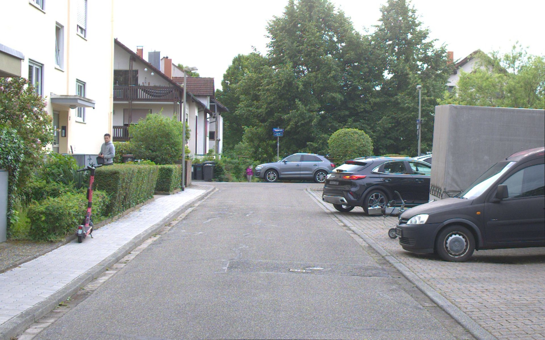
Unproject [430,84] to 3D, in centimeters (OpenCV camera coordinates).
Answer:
(875, -449, 5321)

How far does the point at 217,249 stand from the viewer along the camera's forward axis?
49.6 feet

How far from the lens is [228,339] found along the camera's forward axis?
25.4 ft

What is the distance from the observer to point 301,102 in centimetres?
5459

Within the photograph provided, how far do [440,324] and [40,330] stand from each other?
358cm

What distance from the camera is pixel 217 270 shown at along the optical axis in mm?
12582

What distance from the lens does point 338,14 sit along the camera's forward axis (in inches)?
2234

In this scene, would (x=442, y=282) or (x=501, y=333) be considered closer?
(x=501, y=333)

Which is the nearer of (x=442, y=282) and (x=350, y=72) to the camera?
(x=442, y=282)

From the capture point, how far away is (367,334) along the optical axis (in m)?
8.18

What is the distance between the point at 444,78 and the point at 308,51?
796 cm

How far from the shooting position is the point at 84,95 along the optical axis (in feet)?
89.9

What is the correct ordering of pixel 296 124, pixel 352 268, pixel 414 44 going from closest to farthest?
1. pixel 352 268
2. pixel 296 124
3. pixel 414 44

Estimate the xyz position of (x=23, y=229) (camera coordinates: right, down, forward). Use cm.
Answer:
(-383, 97, 1505)

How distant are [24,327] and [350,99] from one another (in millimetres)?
49076

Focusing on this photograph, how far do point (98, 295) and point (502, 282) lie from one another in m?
4.89

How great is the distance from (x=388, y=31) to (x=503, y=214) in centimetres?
4213

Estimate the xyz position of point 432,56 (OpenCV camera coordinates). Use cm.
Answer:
(917, -623, 5528)

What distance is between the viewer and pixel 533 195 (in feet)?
51.7

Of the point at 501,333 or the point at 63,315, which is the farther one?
the point at 63,315

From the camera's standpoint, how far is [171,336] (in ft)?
26.4

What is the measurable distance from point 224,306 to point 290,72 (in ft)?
144

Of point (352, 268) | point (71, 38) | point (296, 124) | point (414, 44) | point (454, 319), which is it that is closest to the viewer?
point (454, 319)
